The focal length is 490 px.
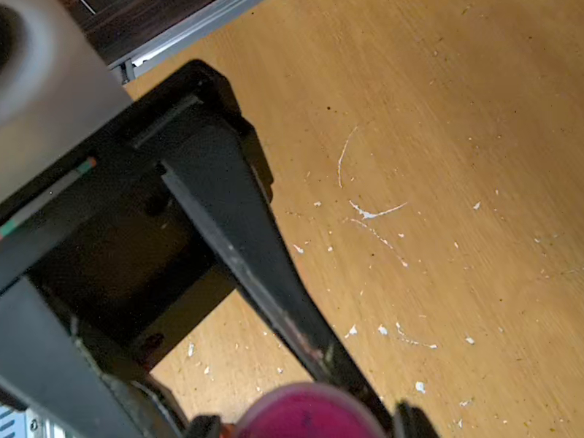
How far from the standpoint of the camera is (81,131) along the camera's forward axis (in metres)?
0.130

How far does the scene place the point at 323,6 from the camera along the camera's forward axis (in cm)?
57.0

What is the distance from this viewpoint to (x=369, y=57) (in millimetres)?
522

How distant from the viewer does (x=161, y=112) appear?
14.0 centimetres

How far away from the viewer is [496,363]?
1.281ft

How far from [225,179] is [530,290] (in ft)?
1.132

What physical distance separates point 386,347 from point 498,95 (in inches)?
9.51

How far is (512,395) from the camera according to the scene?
380 mm

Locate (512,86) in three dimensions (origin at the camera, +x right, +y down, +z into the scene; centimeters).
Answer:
(21.0, -11.9, 45.6)

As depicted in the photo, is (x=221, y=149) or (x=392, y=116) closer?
(x=221, y=149)

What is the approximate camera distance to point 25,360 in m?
0.112

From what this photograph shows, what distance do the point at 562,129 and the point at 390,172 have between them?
6.02 inches

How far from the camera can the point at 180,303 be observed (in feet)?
0.525

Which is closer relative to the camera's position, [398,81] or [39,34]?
[39,34]

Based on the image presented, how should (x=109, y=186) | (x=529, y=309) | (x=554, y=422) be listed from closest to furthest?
(x=109, y=186) → (x=554, y=422) → (x=529, y=309)

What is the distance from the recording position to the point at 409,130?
477mm

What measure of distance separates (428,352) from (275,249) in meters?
0.323

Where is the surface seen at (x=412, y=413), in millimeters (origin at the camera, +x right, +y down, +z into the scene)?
(22, 32, 94)

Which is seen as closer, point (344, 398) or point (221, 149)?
point (344, 398)

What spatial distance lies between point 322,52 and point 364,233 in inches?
8.32

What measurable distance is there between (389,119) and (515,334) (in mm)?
215

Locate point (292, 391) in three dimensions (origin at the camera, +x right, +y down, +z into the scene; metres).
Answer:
(0.000, 0.028, 0.093)

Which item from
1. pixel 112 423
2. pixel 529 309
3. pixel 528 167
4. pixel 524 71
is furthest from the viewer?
pixel 524 71
